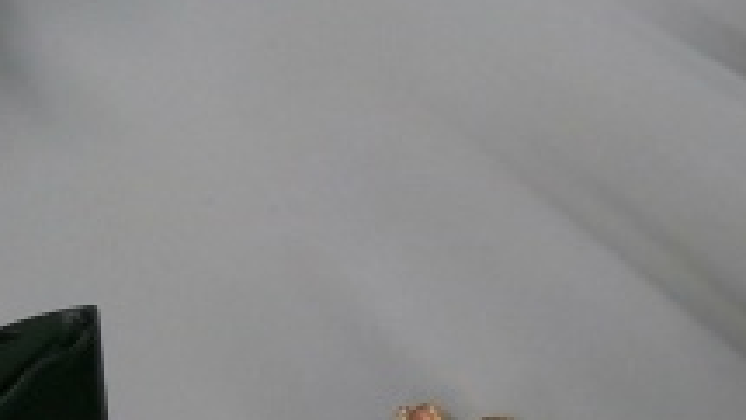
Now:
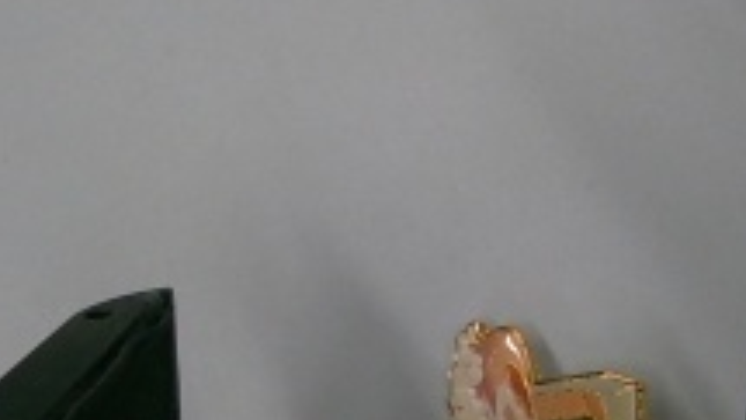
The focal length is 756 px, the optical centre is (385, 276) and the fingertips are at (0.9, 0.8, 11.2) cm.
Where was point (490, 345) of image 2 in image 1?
[415, 419]
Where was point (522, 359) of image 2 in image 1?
out of view
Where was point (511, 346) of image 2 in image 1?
[428, 417]
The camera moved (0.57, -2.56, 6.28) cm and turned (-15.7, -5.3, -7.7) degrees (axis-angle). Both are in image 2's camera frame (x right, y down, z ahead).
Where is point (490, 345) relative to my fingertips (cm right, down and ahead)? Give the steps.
Match in image 1: (415, 419)
Lens distortion: small
With the camera's turn undone = (415, 419) rotated by (15.7, 5.3, 7.7) degrees = (479, 218)
Disparity in y = 218 - 345 = -127 px
Pixels from centre = 218 - 276 = -58 px
Depth = (focal length * move down - pixels from centre * move ahead) / disparity = (756 * (-2.56) - (-58) * 6.28) / (-127) = (-1935.36 - (-364.24)) / (-127) = -1571.12 / (-127) = 12.4 cm
Right of the camera = (x - centre x) * depth / focal length = (490 - 385) * 12.4 / 756 = 1.7 cm
Down from the camera = (y - centre y) * depth / focal length = (345 - 276) * 12.4 / 756 = 1.1 cm
From the fingertips = (right, down, depth) - fingertips = (1.7, 1.1, 12.4) - (0.9, 0.8, 11.2) = (0.8, 0.3, 1.2) cm
Between the fingers? maybe
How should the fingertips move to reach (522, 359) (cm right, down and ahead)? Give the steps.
Match in image 1: out of view, so can't triangulate
Estimated depth ≈ 11.8 cm
Right of the camera = (x - centre x) * depth / focal length = (522 - 385) * 11.8 / 756 = 2.1 cm
Down from the camera = (y - centre y) * depth / focal length = (359 - 276) * 11.8 / 756 = 1.3 cm
From the fingertips = (right, down, depth) - fingertips = (2.1, 1.3, 11.8) - (0.9, 0.8, 11.2) = (1.2, 0.5, 0.6) cm
Between the fingers? yes
